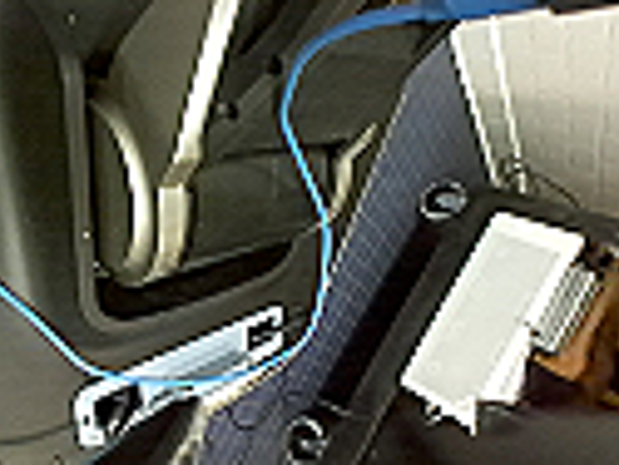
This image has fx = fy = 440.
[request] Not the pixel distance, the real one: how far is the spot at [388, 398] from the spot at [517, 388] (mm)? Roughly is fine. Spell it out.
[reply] Three hundred seventy-six millimetres.
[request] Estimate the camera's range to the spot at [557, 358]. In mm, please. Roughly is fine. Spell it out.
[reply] One thousand one hundred ninety millimetres.
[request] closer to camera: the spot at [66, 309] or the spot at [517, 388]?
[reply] The spot at [66, 309].
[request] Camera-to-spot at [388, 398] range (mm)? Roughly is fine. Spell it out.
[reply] One thousand one hundred seventy-nine millimetres.
